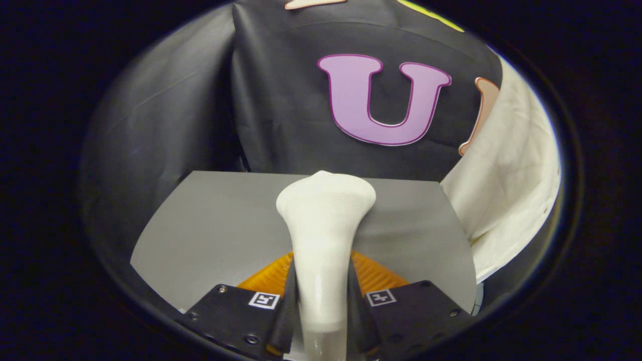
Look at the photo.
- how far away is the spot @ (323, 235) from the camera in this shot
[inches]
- The spot @ (323, 235) appears at a camera distance of 5.4 in.
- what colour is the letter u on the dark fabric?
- light purple
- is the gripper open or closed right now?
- it's closed around an object.
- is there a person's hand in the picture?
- no, there isn't
